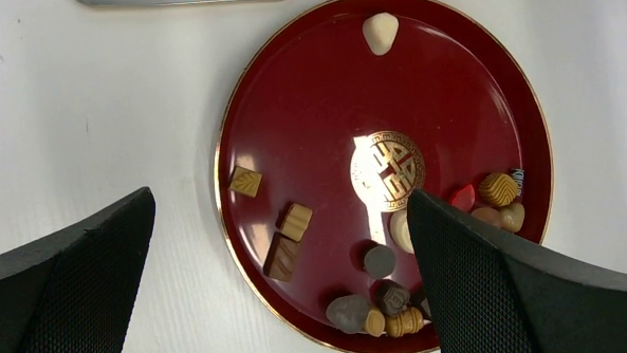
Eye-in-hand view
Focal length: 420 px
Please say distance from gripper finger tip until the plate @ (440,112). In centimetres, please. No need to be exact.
27

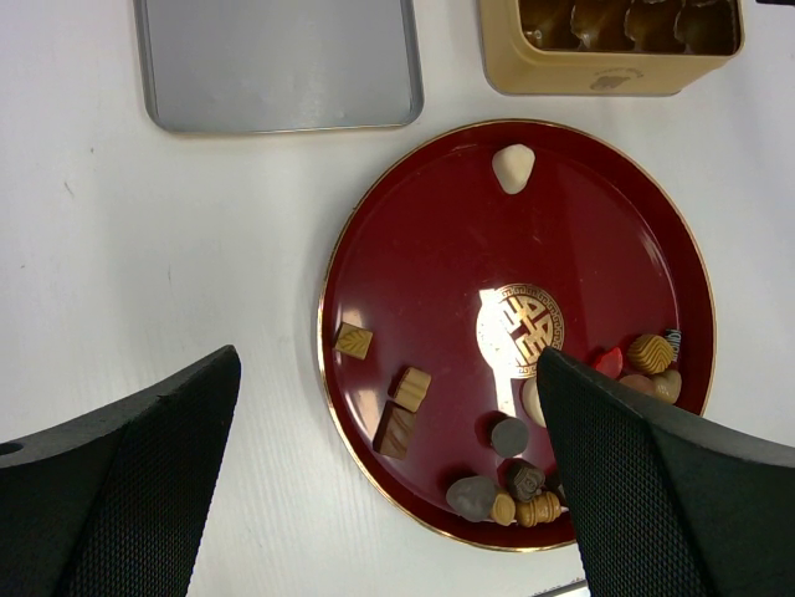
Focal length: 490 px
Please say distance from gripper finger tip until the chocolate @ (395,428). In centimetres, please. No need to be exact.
18

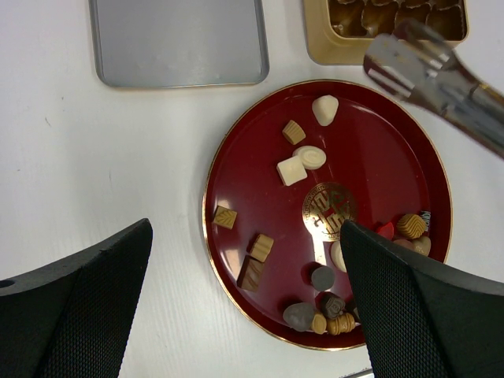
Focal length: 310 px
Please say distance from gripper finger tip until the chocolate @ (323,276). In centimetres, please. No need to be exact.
22

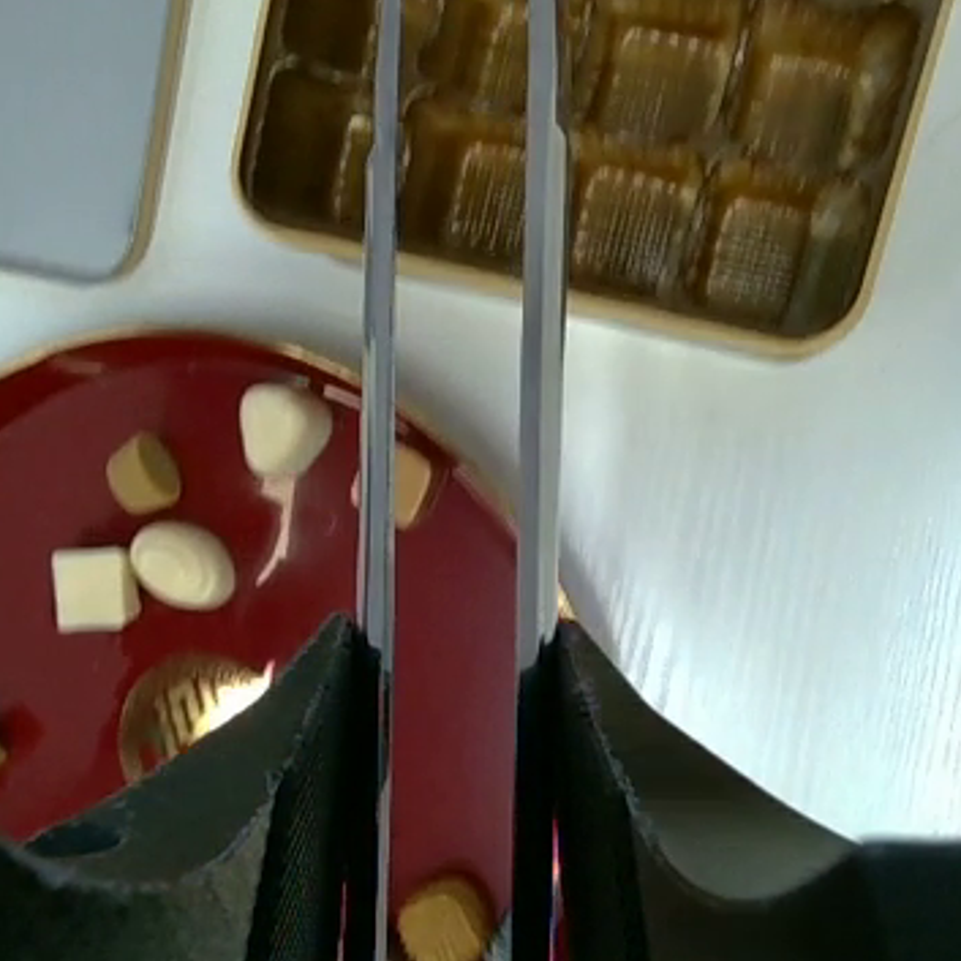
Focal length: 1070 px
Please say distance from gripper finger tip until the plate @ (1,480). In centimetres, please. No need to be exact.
30

